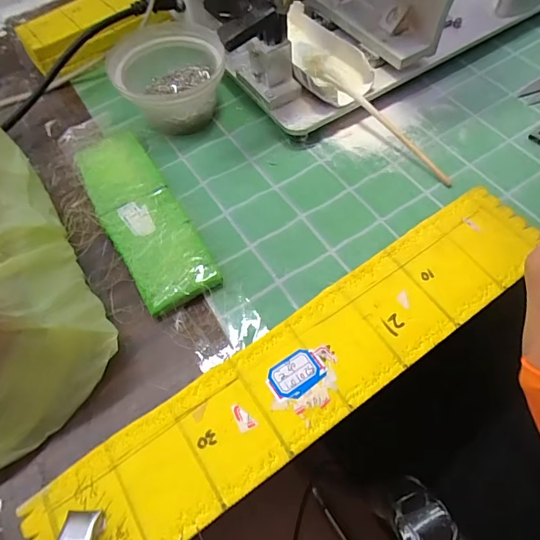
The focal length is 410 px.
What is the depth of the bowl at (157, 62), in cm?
37.5
